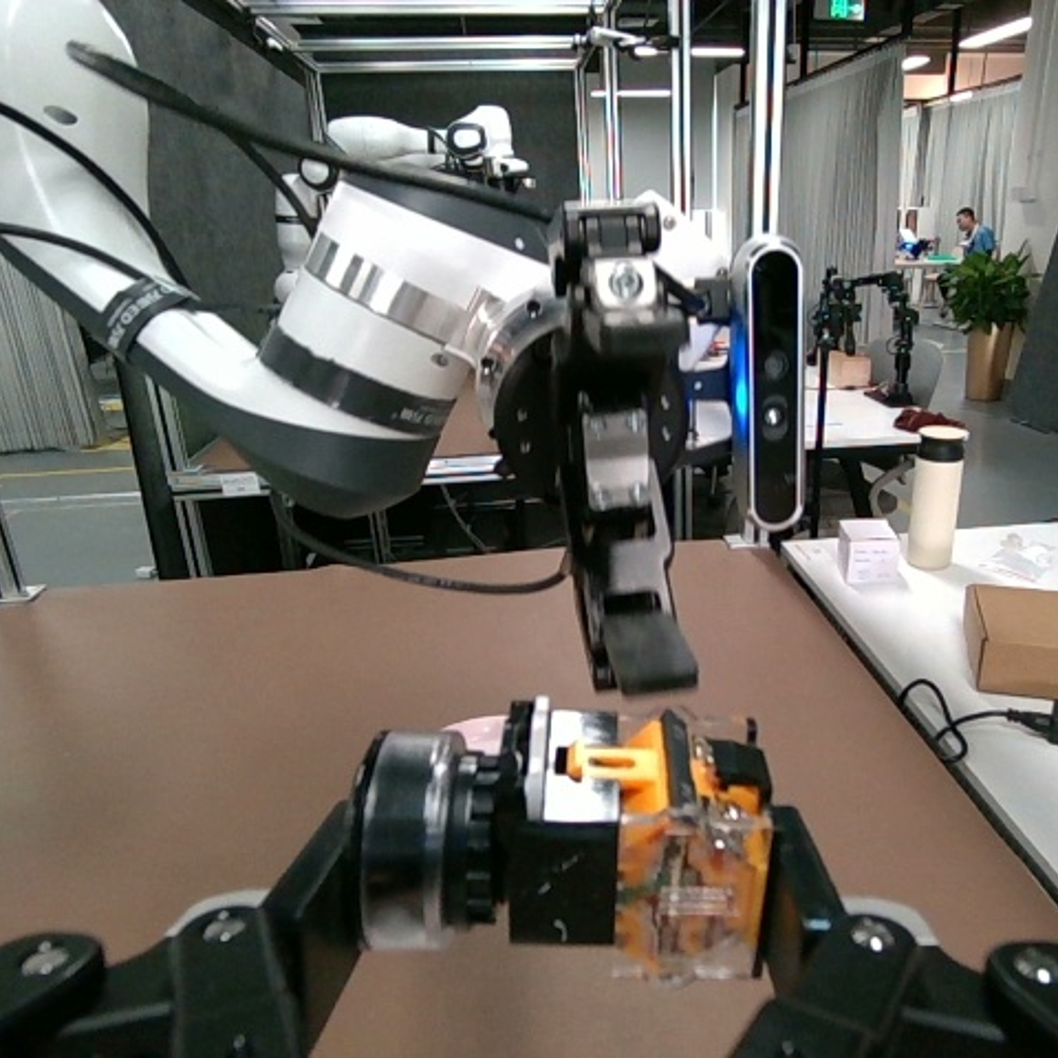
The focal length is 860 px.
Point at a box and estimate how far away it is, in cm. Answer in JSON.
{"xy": [869, 545], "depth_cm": 127.7}
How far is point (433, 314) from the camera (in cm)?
39.1
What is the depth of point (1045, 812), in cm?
78.6
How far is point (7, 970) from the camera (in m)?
0.101
